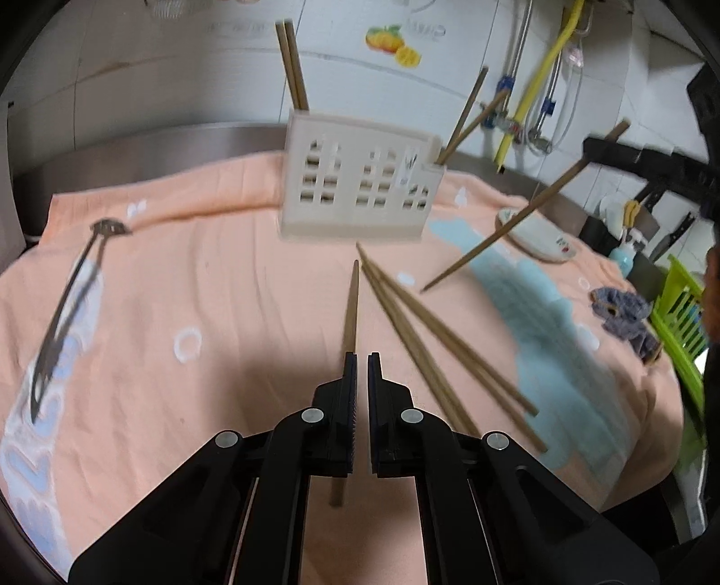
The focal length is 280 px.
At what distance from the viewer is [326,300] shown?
0.24 meters

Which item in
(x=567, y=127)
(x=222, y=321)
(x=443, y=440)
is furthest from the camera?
(x=567, y=127)

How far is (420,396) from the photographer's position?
0.18m

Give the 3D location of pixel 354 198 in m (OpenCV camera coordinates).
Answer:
(-0.009, -0.101, 0.291)

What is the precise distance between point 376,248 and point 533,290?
0.758 feet

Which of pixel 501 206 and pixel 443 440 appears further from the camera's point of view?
pixel 501 206

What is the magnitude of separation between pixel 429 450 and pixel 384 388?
0.110 feet

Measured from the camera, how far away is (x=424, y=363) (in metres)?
0.20

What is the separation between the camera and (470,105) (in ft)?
0.81

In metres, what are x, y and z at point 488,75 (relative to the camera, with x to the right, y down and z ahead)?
(0.237, -0.407, 0.365)

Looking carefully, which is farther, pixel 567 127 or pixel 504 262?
pixel 567 127

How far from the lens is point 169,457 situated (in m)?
0.11

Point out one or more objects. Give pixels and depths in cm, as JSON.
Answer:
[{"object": "brown wooden chopstick", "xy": [350, 315], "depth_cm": 23.1}]

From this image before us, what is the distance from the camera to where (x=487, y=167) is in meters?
0.49

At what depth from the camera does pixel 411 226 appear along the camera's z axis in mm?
349

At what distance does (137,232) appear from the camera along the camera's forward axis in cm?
23.5

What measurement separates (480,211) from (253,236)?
0.44 meters

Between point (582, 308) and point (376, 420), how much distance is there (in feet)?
1.40
